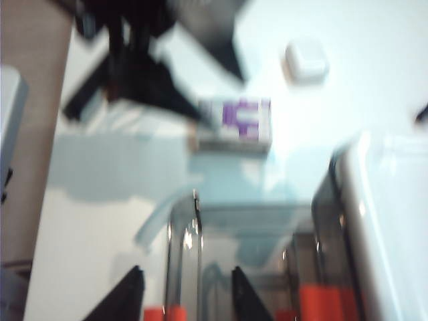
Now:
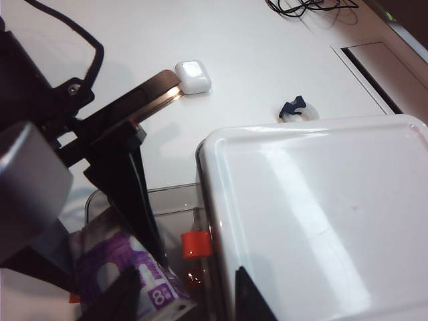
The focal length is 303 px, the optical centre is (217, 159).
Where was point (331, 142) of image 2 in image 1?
out of view
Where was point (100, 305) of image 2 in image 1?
on the gripper
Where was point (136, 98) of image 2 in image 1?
moved
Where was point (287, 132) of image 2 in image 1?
out of view
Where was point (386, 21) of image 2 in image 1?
out of view
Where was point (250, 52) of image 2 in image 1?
[380, 34]
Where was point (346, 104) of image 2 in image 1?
out of view
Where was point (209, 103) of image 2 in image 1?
[323, 92]
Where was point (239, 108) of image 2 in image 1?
[361, 100]
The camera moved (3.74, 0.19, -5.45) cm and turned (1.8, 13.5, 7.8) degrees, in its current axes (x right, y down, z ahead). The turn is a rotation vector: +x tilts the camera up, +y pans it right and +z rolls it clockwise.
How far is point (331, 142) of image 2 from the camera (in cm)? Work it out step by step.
In image 1: out of view, so can't triangulate
Depth by eye ≈ 20.8 cm
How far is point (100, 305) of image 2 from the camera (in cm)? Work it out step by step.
In image 1: it moves with the camera, so can't triangulate
Depth by eye ≈ 7.8 cm
